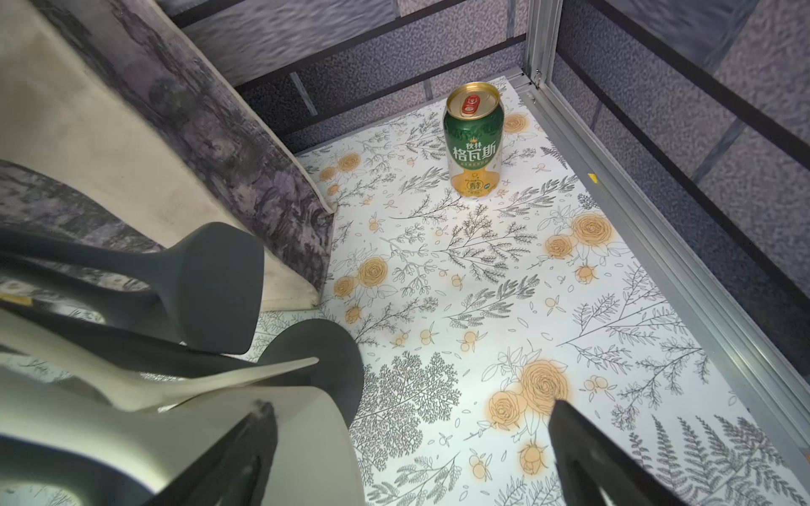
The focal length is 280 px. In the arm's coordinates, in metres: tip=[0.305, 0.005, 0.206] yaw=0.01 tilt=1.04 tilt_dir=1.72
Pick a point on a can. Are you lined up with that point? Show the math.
Can: pixel (473, 111)
Where the gripper would land if it went straight down: (460, 435)
Gap right in the picture: about 0.049 m
Gap up in the picture: about 0.266 m
Picture right, in the arm's axes = (cos(yaw), sin(yaw)) = (cos(0.01), sin(0.01)) = (1.000, 0.010)
Picture up, in the arm's axes = (-sin(yaw), cos(yaw)) = (-0.010, 1.000)
Move = gap right * picture right + gap up * picture up = 0.049 * (1.000, 0.010) + 0.266 * (-0.010, 1.000) = (0.046, 0.266) m
Goal = tip + move = (0.305, 0.005) + (0.046, 0.266) = (0.351, 0.271) m
Distance to move = sqrt(0.046^2 + 0.266^2) = 0.270 m
Lined up (within 0.02 m)? 0.270 >= 0.02, so no
